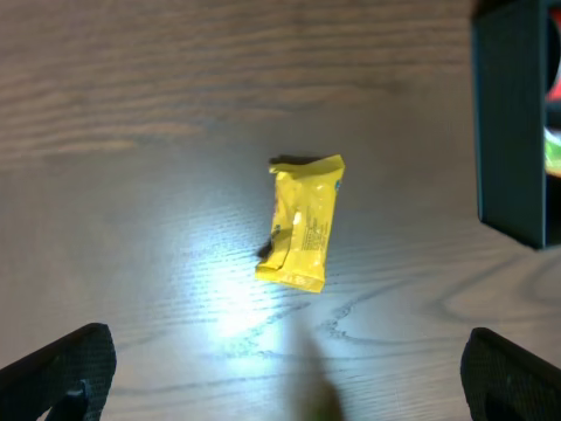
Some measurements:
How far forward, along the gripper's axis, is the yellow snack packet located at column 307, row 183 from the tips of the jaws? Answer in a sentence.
Along the tool axis, the yellow snack packet located at column 307, row 183 sits beyond the tool tip by 9 inches.

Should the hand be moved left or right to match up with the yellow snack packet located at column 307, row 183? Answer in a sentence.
Relative to the end effector, the yellow snack packet located at column 307, row 183 falls on the right.

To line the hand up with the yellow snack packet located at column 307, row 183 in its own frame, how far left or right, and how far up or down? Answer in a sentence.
In gripper coordinates, pointing the fingers straight at the yellow snack packet located at column 307, row 183 calls for a shift of 1 inch right and 2 inches down.

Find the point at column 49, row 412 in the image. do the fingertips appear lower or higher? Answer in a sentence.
The fingertips are higher in the image.

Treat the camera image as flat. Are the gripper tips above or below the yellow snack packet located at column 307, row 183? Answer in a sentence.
In the camera image, the gripper tips are below the yellow snack packet located at column 307, row 183.

